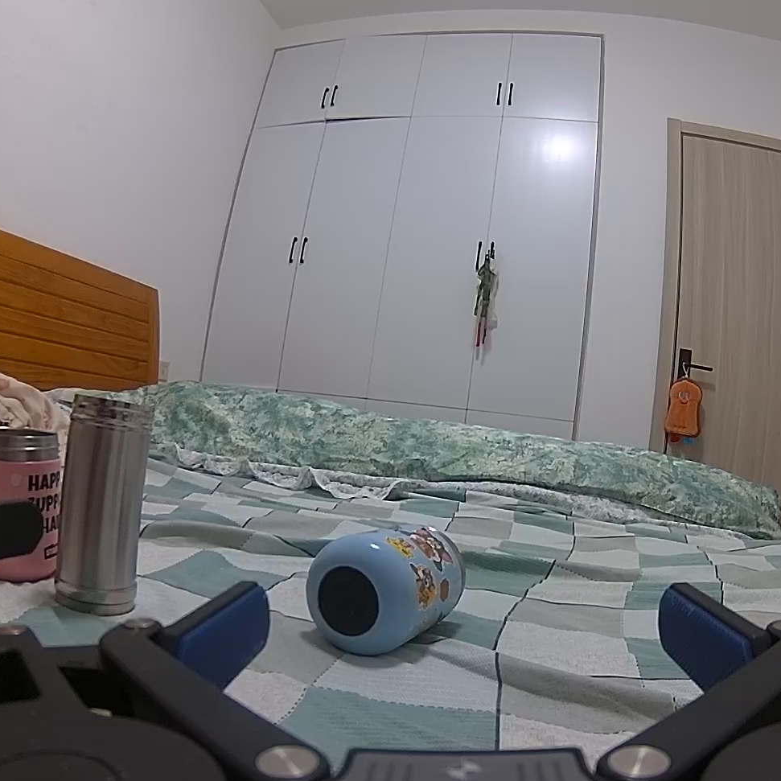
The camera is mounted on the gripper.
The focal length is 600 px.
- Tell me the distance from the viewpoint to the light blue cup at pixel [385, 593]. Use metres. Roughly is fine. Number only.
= 0.36
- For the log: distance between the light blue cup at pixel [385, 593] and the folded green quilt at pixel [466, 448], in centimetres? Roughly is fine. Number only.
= 87
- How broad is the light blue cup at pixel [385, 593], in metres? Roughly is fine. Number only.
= 0.08
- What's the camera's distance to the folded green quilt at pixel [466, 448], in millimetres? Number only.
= 1228
